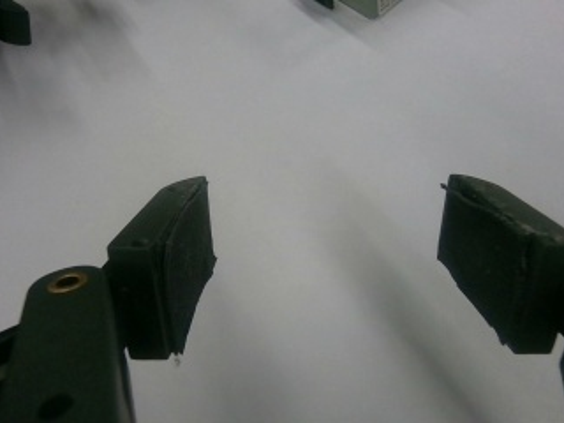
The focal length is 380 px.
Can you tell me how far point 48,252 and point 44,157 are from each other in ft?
0.21

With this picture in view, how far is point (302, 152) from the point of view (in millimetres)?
182

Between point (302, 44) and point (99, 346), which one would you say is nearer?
point (99, 346)

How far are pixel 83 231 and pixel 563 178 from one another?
21.7 cm

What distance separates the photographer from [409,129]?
17.3 centimetres

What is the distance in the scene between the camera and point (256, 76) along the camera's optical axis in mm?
213

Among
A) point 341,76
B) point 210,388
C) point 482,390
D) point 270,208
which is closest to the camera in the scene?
point 482,390

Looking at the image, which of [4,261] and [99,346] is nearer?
[99,346]

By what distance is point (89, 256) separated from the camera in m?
0.19

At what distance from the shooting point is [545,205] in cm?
14.3

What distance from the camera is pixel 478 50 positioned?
184 millimetres

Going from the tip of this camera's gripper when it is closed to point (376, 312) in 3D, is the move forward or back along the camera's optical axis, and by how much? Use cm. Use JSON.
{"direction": "forward", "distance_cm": 3.0}

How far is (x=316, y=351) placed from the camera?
14.1cm

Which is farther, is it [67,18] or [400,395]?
[67,18]

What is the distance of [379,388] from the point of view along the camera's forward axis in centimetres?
13.1

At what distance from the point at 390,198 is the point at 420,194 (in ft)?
0.04

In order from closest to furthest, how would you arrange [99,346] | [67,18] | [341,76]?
[99,346] → [341,76] → [67,18]

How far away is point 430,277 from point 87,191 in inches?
6.91

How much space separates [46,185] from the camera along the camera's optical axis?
217 mm

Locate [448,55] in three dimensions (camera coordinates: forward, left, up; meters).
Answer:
(0.187, -0.083, 0.078)

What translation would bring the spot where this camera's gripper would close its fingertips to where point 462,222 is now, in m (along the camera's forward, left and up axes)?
(-0.021, -0.030, 0.004)

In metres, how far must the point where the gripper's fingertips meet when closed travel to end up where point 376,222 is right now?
0.05

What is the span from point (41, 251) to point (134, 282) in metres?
0.15

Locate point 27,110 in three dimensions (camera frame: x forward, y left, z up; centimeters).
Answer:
(25.2, 16.3, 6.5)

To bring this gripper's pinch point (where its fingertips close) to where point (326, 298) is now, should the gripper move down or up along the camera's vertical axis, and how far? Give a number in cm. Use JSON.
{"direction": "down", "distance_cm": 2.8}

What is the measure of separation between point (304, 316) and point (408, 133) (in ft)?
0.31

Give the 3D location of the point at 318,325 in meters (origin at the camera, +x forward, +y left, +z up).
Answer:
(0.145, -0.014, -0.043)
